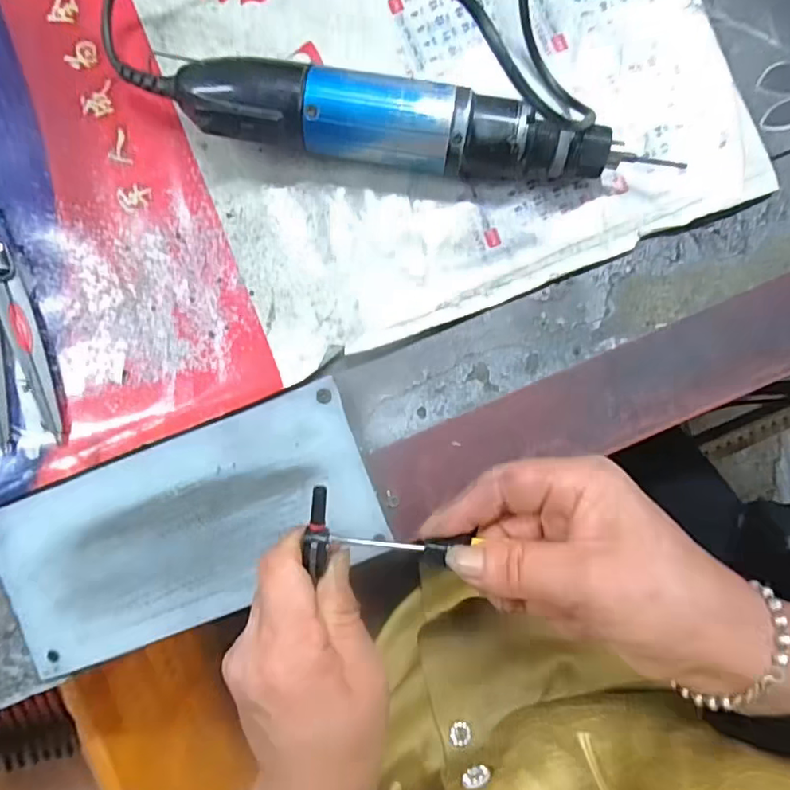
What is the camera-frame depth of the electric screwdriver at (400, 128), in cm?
28.0
